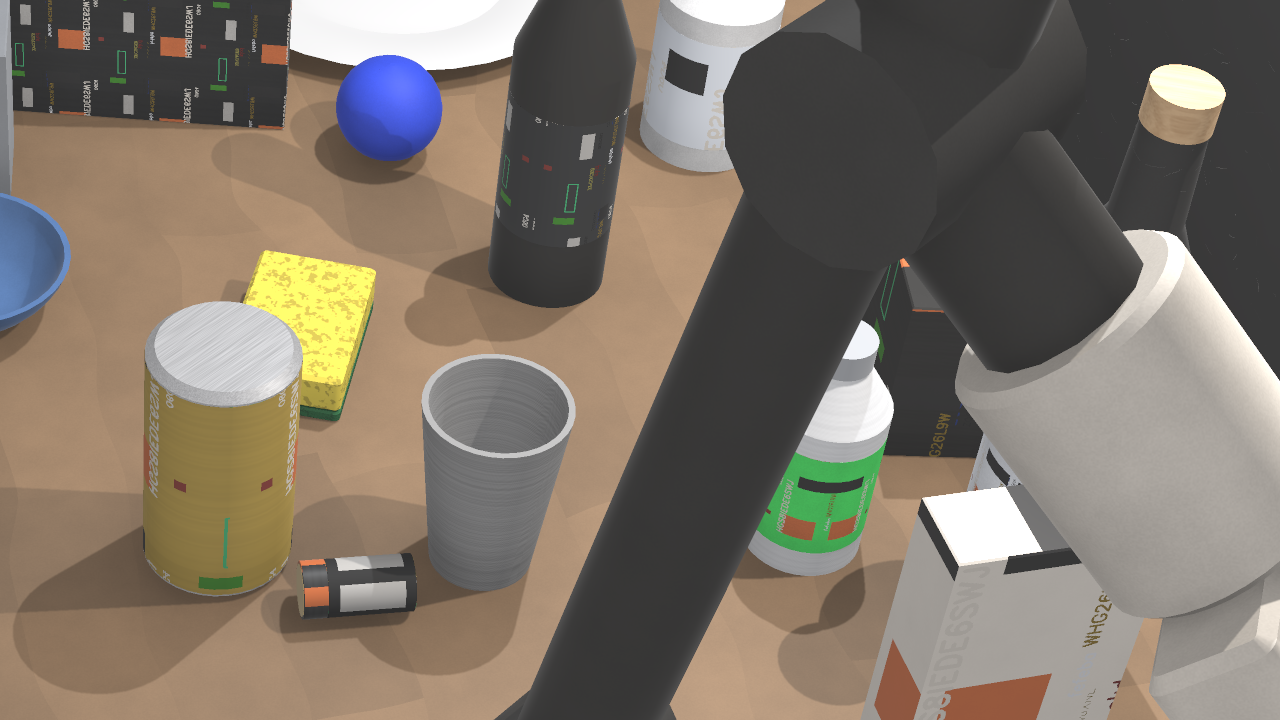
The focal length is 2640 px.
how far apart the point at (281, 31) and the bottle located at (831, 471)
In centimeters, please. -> 40.9 centimeters
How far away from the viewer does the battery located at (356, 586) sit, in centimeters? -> 115.4 centimeters
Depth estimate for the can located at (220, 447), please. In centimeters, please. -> 110.5 centimeters
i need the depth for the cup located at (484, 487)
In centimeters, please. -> 113.9 centimeters
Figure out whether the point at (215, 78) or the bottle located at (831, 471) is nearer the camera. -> the bottle located at (831, 471)
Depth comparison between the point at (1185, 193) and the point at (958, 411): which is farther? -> the point at (958, 411)
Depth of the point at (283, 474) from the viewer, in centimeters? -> 113.8 centimeters
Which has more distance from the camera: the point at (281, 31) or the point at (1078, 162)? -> the point at (1078, 162)
